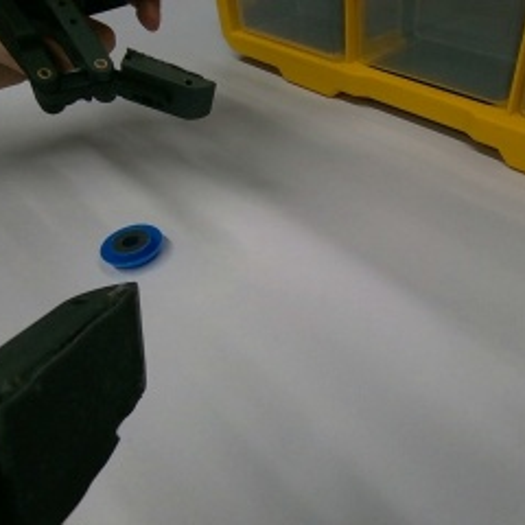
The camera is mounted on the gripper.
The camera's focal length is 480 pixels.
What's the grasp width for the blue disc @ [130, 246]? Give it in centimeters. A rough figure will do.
3 centimeters
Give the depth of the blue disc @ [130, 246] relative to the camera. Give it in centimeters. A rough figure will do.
23 centimeters
